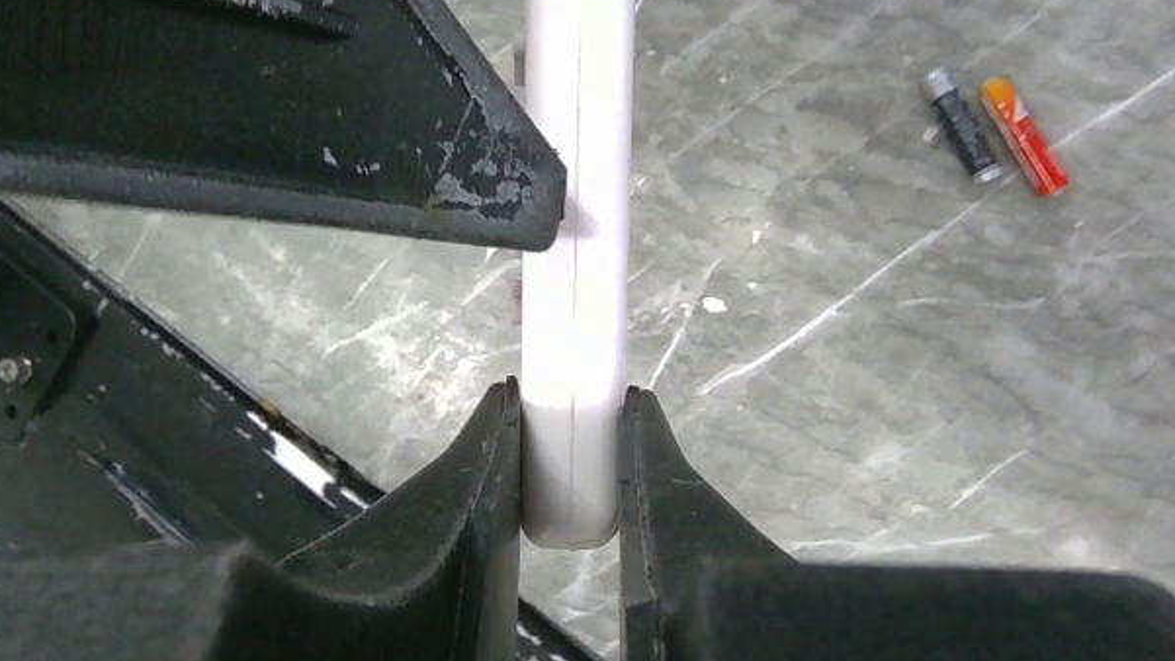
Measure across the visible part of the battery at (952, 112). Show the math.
True span ≈ 4.1 cm
Edge pixels: (931, 72), (988, 181)
Span in pixels = sqrt((988 - 931)^2 + (181 - 72)^2) = 123 px
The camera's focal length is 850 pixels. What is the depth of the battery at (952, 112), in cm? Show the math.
Depth = focal length * true span / span in pixels = 850 * 4.1 / 123 = 28.3 cm
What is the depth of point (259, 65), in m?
0.094
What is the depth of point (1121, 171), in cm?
27.6
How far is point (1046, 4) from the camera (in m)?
0.283
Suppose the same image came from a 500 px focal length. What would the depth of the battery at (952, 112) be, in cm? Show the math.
Depth = focal length * true span / span in pixels = 500 * 4.1 / 123 = 16.7 cm
